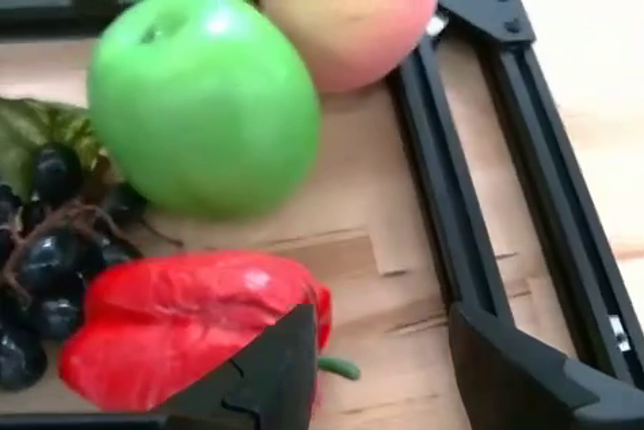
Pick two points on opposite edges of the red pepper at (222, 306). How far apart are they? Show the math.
Real size ~ 8.3 cm
Endpoints: (60, 362), (311, 276)
Size in pixels = sqrt((311 - 60)**2 + (362 - 276)**2) = 265 px
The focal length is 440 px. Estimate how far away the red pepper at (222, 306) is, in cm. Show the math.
Distance from the camera = focal length * real size / size in pixels = 440 * 8.3 / 265 = 13.8 cm
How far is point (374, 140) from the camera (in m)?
0.216
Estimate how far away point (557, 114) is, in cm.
21.4
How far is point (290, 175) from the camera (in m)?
0.163
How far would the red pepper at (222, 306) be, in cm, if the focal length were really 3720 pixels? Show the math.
Distance from the camera = focal length * real size / size in pixels = 3720 * 8.3 / 265 = 116.5 cm
